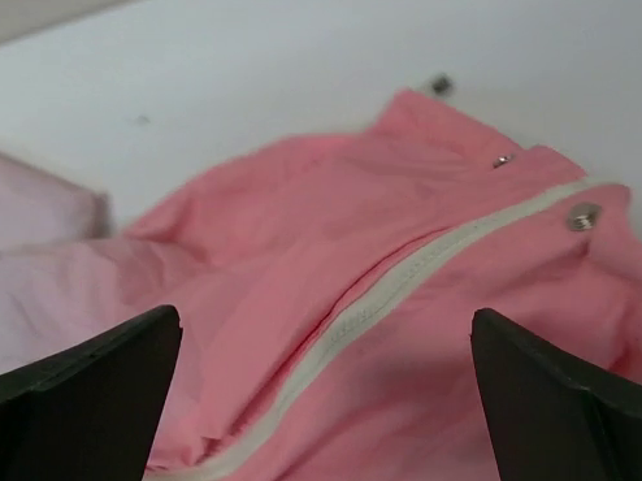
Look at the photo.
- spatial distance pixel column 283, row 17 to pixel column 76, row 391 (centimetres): 47.3
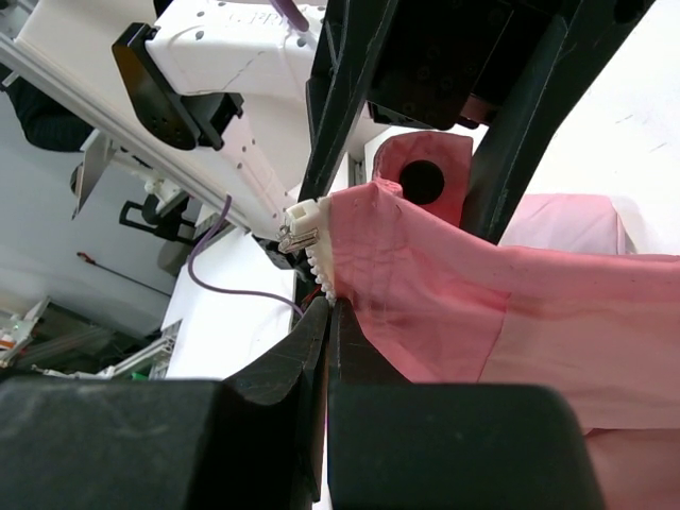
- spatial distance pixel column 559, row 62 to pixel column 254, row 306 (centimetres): 74.7
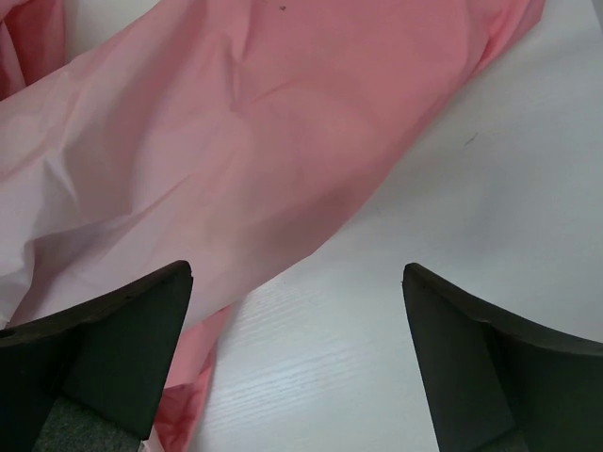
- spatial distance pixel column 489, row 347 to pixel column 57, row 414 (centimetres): 9.0
